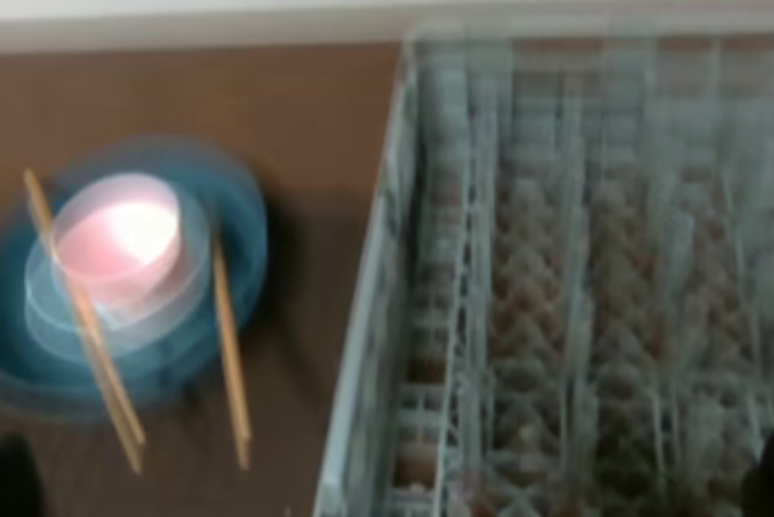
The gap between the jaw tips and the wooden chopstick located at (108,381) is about 0.356 m.
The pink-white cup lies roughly 0.382 m from the fingertips.
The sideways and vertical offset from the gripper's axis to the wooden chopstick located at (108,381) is 0.157 m to the left and 0.180 m down.
